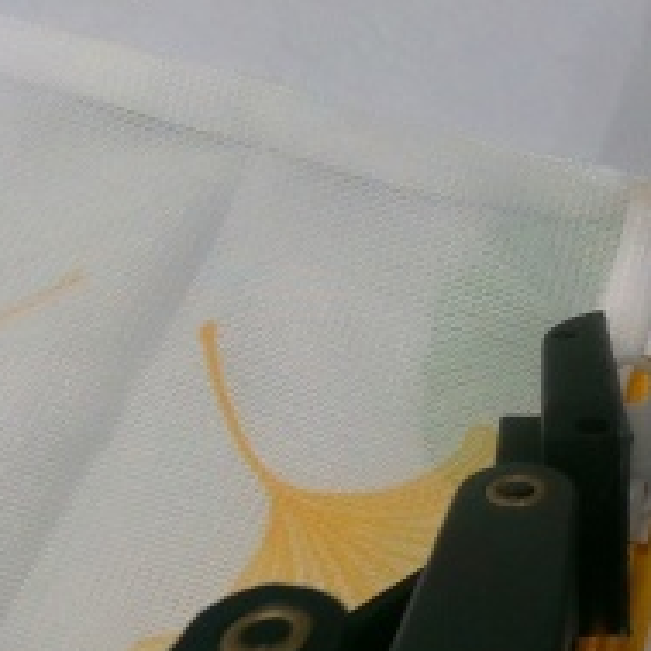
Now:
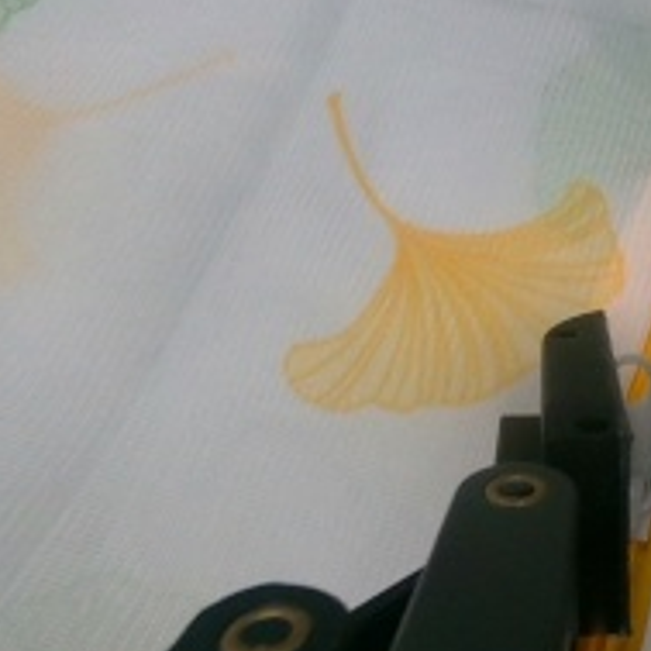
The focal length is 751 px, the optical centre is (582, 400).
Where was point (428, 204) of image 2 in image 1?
[307, 455]
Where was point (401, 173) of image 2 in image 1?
[276, 418]
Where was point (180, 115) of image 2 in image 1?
[28, 358]
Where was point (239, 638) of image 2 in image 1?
on the gripper
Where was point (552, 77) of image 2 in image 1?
[450, 287]
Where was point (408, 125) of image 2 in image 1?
[286, 357]
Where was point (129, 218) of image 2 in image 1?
out of view
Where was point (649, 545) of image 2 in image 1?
on the gripper
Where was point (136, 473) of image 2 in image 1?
out of view
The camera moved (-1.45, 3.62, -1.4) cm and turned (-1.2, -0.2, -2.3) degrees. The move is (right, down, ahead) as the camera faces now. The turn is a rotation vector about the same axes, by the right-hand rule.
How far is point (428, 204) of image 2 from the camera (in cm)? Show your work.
Same point in image 1: (307, 455)
Lens distortion: small
With the camera's turn undone = (307, 455) rotated by (1.2, 0.2, 2.3) degrees = (309, 428)
Parallax in y = 428 − 204 = 224 px
Pixels from centre = 428 − 400 = 28 px
Depth = (focal length × move down − pixels from centre × move ahead) / parallax = (751 × 3.62 − 28 × (-1.4)) / 224 = (2718.62 − (-39.2)) / 224 = 2757.82 / 224 = 12.3 cm
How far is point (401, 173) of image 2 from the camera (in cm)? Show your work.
Same point in image 1: (276, 418)
Lens distortion: small
With the camera's turn undone = (276, 418) rotated by (1.2, 0.2, 2.3) degrees = (279, 390)
Parallax in y = 390 − 173 = 217 px
Pixels from centre = 390 − 400 = -10 px
Depth = (focal length × move down − pixels from centre × move ahead) / parallax = (751 × 3.62 − (-10) × (-1.4)) / 217 = (2718.62 − 14) / 217 = 2704.62 / 217 = 12.5 cm
